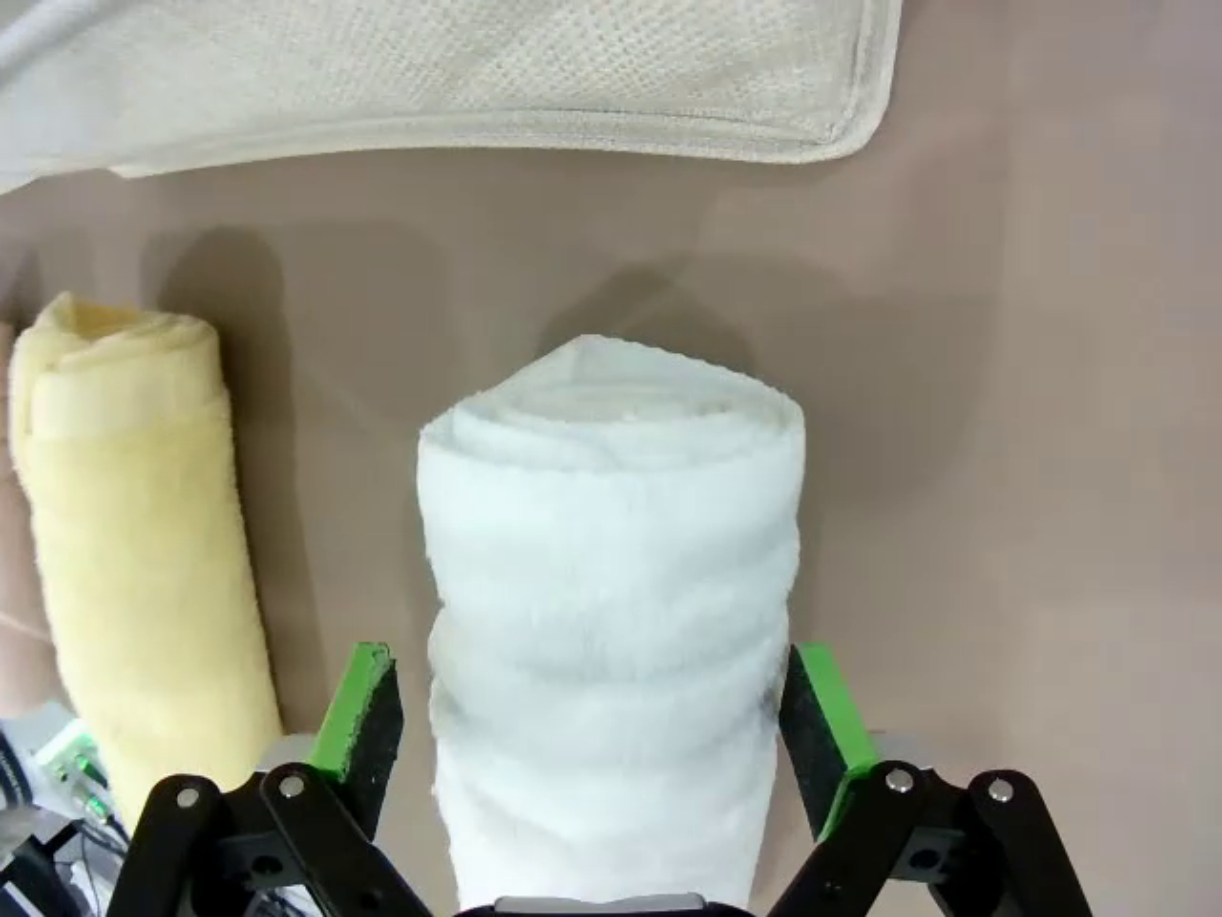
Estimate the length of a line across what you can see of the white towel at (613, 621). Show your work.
True size ≈ 7.3 cm
Opposite edges: (434, 621), (787, 621)
Size in the image = 787 - 434 = 353 px
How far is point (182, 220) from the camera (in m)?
0.203
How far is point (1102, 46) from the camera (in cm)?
11.6
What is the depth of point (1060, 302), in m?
0.142
